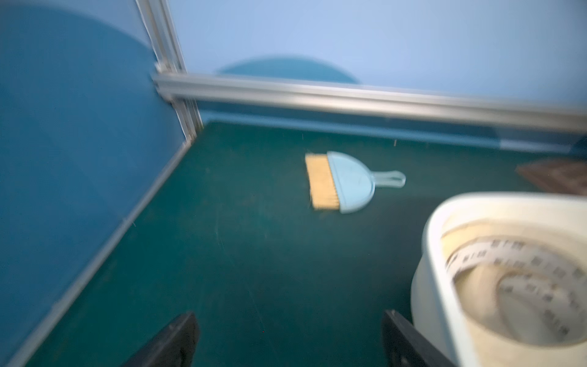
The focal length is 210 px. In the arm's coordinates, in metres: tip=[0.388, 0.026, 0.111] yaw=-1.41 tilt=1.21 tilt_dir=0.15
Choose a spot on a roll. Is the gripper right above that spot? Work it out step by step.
Roll: pixel (470, 231)
Going straight down, the gripper lands at: (288, 347)
Offset right in the picture ~ 0.163 m
Offset up in the picture ~ 0.071 m
Picture right, in the arm's axes = (cos(yaw), sin(yaw)) = (cos(-1.41), sin(-1.41)) = (0.160, -0.987)
Picture up, in the arm's axes = (-sin(yaw), cos(yaw)) = (0.987, 0.160)
Move = offset right * picture right + offset up * picture up = 0.163 * (0.160, -0.987) + 0.071 * (0.987, 0.160) = (0.096, -0.150) m
New position = tip + move = (0.388, 0.026) + (0.096, -0.150) = (0.484, -0.124) m
Length of the move = sqrt(0.096**2 + (-0.150)**2) = 0.178 m
Lined up (within 0.02 m)? 0.178 >= 0.02, so no
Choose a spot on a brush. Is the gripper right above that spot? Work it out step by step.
Brush: pixel (343, 181)
Going straight down, the gripper lands at: (288, 347)
Offset right in the picture ~ 0.083 m
Offset up in the picture ~ 0.190 m
Picture right, in the arm's axes = (cos(yaw), sin(yaw)) = (cos(-1.41), sin(-1.41)) = (0.160, -0.987)
Picture up, in the arm's axes = (-sin(yaw), cos(yaw)) = (0.987, 0.160)
Move = offset right * picture right + offset up * picture up = 0.083 * (0.160, -0.987) + 0.190 * (0.987, 0.160) = (0.201, -0.052) m
New position = tip + move = (0.388, 0.026) + (0.201, -0.052) = (0.589, -0.026) m
Length of the move = sqrt(0.201**2 + (-0.052)**2) = 0.208 m
Lined up (within 0.02 m)? 0.208 >= 0.02, so no
